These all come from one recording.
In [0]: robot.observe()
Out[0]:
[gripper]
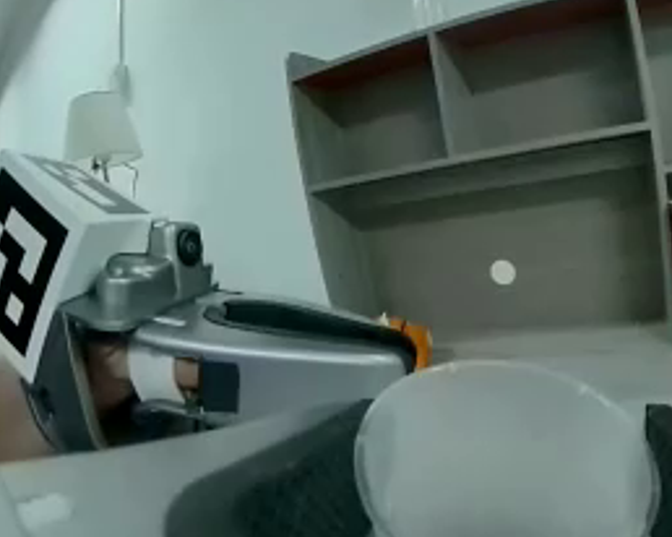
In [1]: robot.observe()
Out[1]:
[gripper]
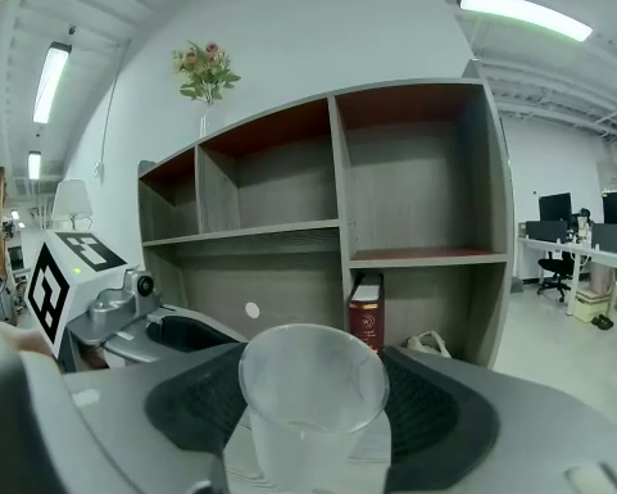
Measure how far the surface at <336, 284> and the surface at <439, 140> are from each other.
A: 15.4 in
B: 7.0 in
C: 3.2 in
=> A
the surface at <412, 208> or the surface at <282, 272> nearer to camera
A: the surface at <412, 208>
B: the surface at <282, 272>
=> A
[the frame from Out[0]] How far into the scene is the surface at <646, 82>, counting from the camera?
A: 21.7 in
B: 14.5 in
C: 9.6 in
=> B
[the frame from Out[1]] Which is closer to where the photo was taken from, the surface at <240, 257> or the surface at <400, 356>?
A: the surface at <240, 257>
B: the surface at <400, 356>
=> B
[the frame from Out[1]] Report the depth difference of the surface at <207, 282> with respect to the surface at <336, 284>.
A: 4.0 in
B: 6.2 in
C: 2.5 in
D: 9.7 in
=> B
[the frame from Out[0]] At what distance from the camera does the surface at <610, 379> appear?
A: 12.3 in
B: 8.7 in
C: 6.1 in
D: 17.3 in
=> D
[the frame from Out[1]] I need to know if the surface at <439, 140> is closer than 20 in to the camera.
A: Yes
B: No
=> A
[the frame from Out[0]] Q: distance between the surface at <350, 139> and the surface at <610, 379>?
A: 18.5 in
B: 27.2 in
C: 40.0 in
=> B
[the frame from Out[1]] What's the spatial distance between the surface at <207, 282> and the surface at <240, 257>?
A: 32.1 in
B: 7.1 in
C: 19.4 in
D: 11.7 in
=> B
